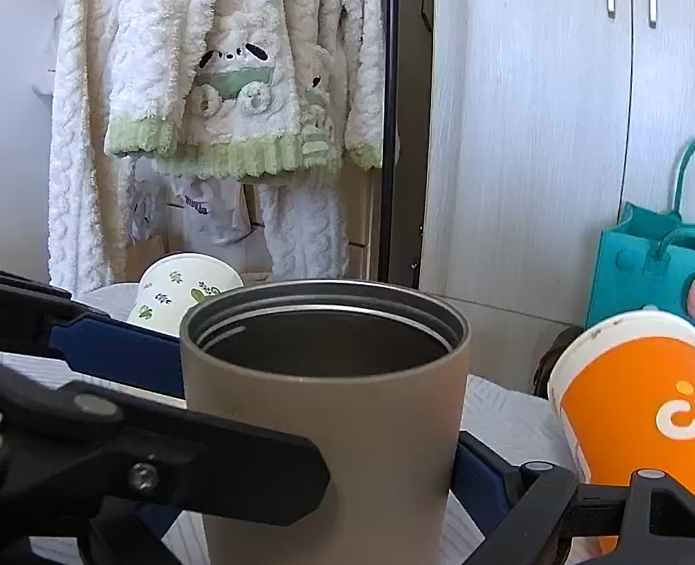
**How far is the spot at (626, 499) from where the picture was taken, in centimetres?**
The camera is 7.5 cm from the spot at (626, 499).

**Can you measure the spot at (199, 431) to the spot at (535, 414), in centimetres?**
That's roughly 23.6 cm.

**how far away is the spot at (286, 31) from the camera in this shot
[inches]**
The spot at (286, 31) sits about 28.0 in away.

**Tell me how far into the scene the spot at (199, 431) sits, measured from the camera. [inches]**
The depth is 3.2 in.

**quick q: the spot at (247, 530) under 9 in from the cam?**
yes

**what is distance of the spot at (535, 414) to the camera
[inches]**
10.6 in from the camera.

